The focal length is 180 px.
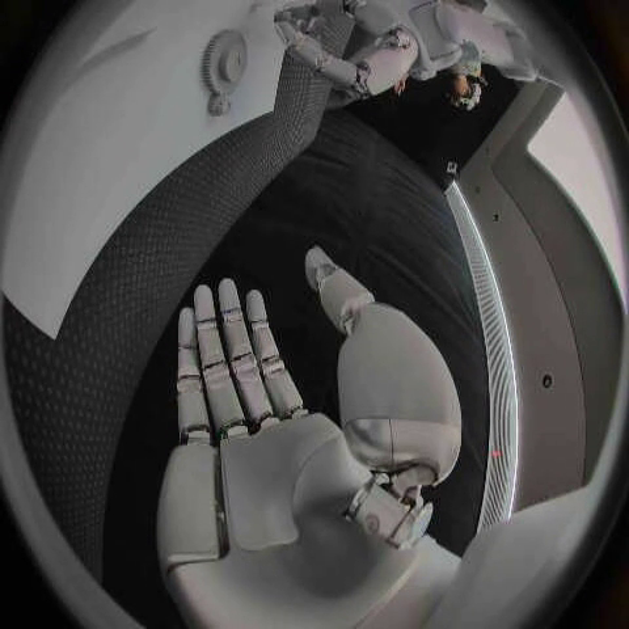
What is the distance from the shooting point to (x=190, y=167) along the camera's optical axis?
5.54 inches

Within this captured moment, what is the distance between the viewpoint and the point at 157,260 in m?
0.152

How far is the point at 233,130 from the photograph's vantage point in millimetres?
174

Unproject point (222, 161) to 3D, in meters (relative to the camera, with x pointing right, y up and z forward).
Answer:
(-0.119, 0.164, 0.188)

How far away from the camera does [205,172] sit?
0.550 feet

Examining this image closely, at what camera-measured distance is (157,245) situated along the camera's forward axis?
0.473ft

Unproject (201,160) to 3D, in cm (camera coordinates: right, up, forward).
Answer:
(-12.5, 14.1, 15.1)

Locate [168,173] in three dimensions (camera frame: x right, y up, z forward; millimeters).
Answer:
(-137, 108, 116)

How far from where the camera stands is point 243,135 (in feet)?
0.649

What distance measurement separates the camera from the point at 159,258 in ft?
0.503

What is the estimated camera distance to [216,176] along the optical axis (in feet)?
0.634

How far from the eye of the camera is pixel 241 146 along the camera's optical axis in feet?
0.686
